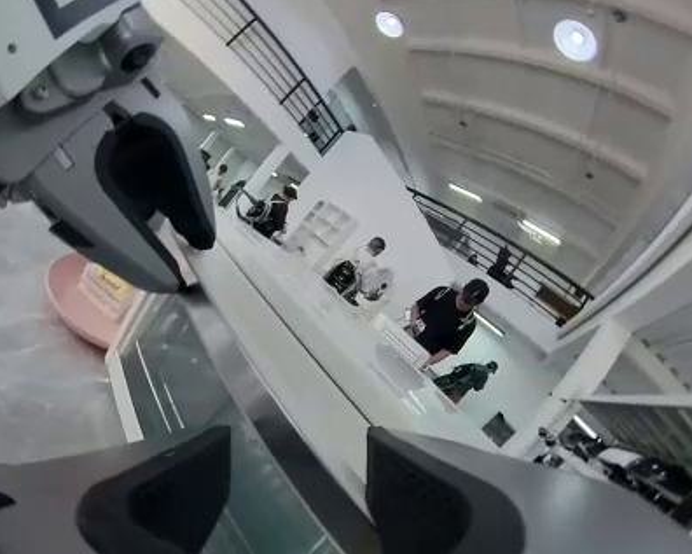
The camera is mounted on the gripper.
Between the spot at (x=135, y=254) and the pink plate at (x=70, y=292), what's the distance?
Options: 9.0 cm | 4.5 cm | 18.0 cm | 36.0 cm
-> 36.0 cm
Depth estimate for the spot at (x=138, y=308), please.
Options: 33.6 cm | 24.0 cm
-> 24.0 cm
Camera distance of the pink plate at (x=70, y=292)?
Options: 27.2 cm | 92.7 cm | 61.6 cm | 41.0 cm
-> 27.2 cm
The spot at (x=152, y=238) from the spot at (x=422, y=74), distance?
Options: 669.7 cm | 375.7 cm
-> 669.7 cm
